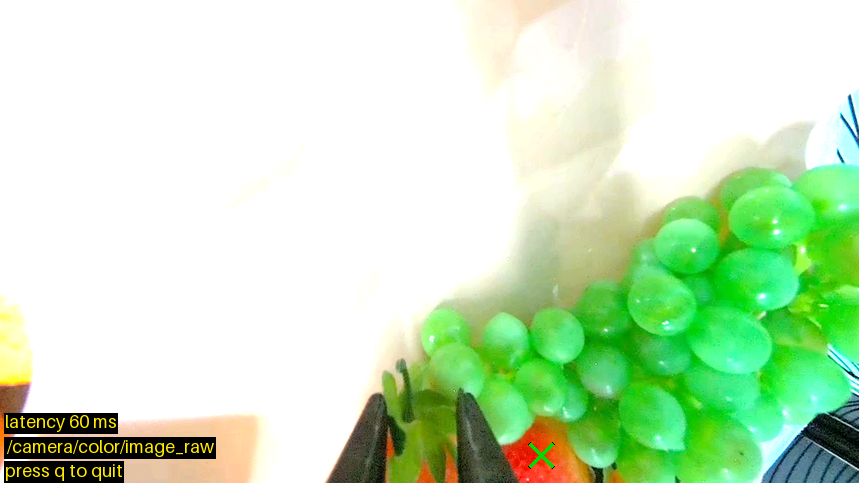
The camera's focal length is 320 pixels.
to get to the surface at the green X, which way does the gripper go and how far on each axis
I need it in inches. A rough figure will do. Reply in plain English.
2 in right, 1 in down and 0 in forward in the hand's frame.
